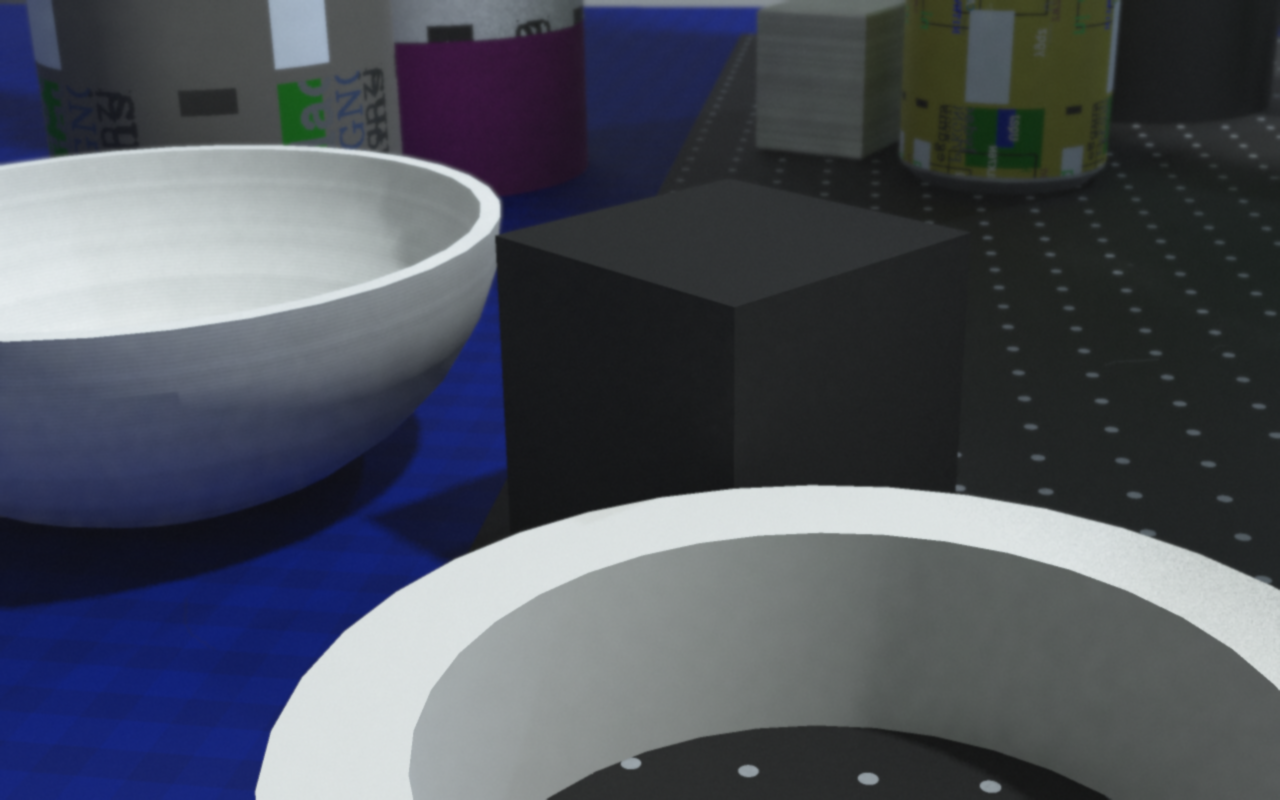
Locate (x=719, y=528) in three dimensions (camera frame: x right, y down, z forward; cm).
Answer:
(0.9, 1.4, 17.4)

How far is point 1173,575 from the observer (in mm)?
162

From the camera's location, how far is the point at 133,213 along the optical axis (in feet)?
0.948

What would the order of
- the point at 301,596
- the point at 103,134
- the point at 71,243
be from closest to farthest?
the point at 301,596
the point at 71,243
the point at 103,134

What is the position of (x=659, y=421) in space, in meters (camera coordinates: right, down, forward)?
(0.002, 0.003, 0.197)

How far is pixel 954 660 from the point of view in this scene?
174mm

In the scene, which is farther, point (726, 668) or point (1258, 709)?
point (726, 668)

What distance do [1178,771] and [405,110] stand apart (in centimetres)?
29.1

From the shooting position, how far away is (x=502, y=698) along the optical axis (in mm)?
159

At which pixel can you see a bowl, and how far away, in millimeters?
[232,374], 200 millimeters

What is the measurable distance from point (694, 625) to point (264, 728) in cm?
5.1

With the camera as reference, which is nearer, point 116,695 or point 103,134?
point 116,695

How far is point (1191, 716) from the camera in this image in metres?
0.155

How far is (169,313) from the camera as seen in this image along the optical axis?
0.287m

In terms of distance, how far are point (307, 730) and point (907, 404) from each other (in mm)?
99

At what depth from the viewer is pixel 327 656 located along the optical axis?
0.150m

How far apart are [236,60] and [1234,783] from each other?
228mm

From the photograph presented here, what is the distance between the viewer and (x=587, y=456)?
0.687 feet
